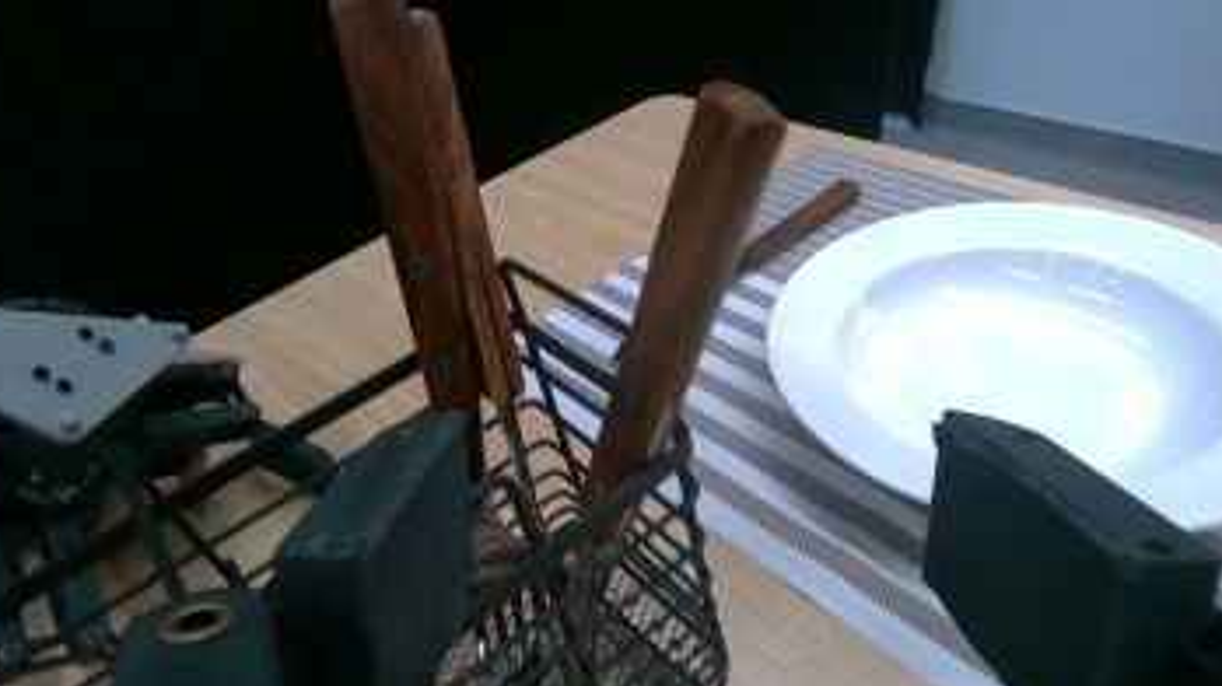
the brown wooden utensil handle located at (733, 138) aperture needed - 0.014 meters
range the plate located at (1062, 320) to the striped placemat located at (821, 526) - 0.165 meters
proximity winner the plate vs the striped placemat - the striped placemat
